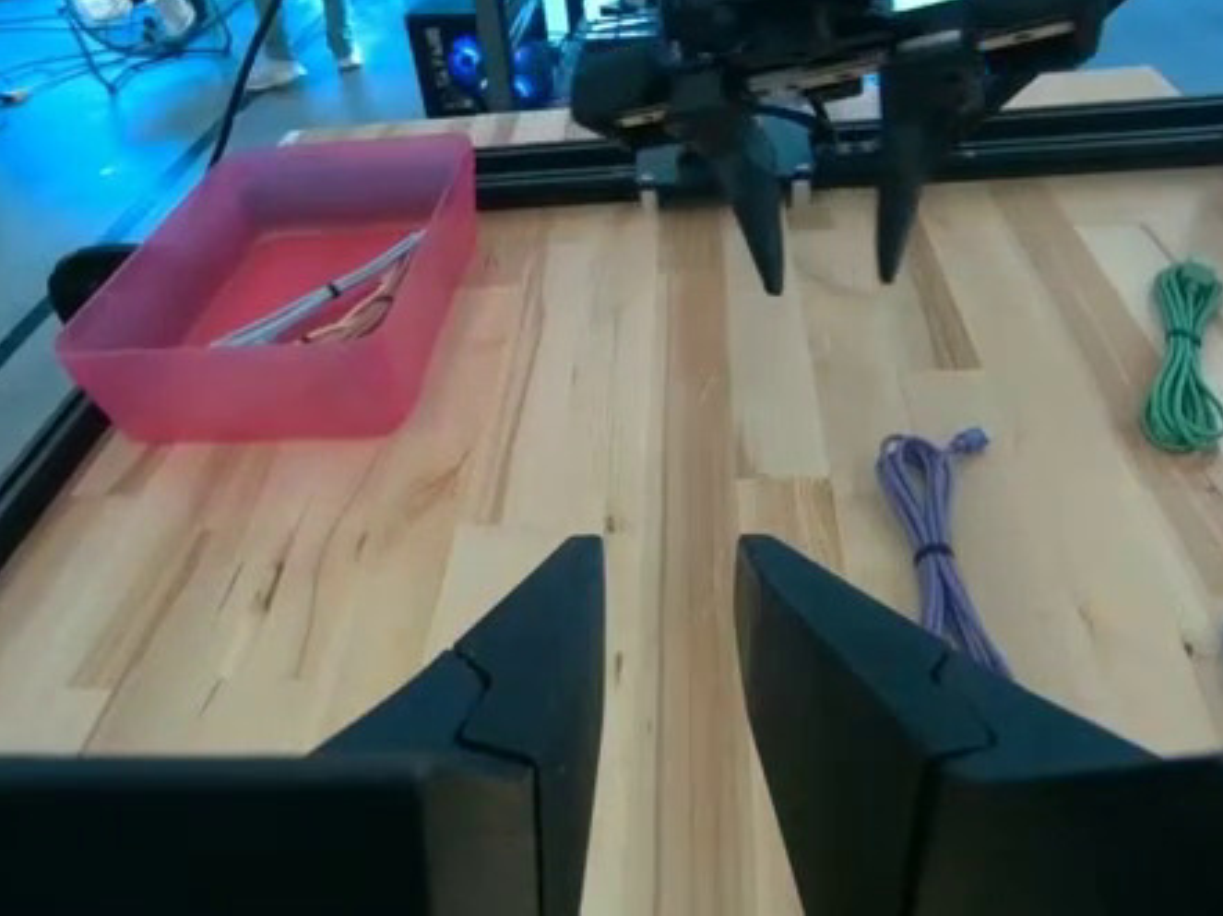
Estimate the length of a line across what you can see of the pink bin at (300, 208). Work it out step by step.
Physical span ≈ 21.0 cm
Edge pixels: (93, 299), (458, 283)
Span in pixels = √((458 − 93)² + (299 − 283)²) = 365 px
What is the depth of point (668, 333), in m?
0.53
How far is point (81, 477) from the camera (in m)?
0.49
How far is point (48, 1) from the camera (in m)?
4.65
